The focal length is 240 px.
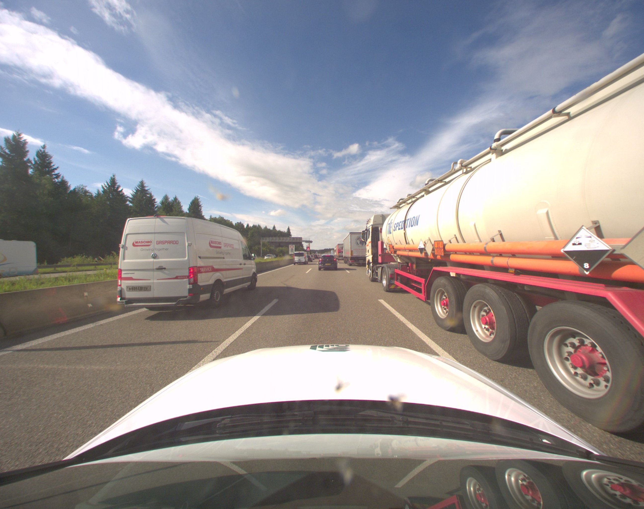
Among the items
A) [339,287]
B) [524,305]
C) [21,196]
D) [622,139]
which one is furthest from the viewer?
[21,196]

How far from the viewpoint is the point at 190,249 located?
19.3ft

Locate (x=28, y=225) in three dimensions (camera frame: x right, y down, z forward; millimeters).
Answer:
(-55613, -5064, 45020)

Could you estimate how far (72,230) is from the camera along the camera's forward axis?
5707cm

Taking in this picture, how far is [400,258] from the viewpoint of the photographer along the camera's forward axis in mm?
9937

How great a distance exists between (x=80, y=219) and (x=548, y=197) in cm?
8196

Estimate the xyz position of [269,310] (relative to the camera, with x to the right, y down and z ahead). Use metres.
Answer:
(-1.58, 1.57, 6.66)

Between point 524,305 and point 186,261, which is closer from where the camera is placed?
point 524,305

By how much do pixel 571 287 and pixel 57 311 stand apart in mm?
9607

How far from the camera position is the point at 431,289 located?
17.1 ft

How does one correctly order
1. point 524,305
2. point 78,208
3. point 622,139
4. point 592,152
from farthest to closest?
point 78,208, point 524,305, point 592,152, point 622,139

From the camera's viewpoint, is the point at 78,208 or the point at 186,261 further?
the point at 78,208

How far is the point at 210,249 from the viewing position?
682cm

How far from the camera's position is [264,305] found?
7.33m

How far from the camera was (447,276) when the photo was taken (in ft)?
15.7

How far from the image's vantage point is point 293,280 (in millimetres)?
14252

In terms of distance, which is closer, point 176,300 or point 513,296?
point 513,296

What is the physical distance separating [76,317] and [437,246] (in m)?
8.99

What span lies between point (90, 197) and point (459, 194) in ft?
277

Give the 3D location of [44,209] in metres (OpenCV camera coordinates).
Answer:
(-57.07, -8.72, 48.74)

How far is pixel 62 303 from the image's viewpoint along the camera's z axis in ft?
19.9

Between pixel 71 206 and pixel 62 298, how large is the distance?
72.9 m

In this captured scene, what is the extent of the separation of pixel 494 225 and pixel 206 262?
255 inches
